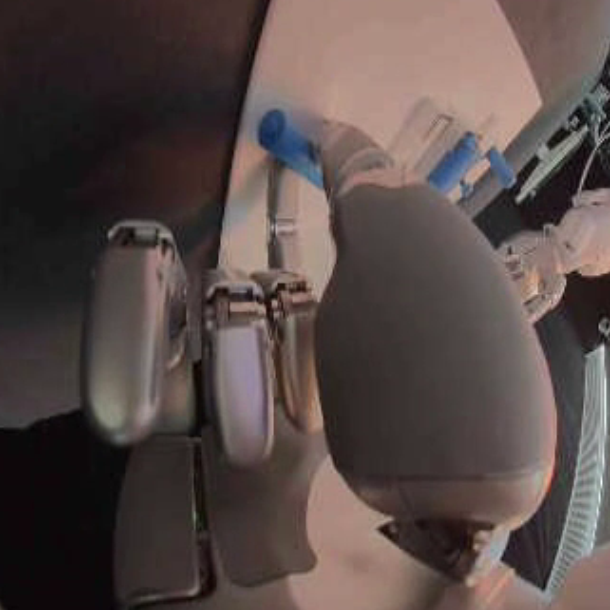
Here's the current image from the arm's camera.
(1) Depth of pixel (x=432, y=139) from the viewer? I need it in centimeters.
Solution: About 14.6 cm.
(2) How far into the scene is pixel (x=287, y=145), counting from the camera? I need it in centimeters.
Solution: About 10.4 cm.
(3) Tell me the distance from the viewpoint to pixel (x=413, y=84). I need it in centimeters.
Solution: About 11.3 cm.
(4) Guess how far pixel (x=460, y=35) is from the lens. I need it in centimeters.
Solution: About 9.0 cm.
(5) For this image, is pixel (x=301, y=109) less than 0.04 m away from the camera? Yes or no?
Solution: No.
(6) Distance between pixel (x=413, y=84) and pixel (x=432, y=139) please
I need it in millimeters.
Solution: About 44 mm.
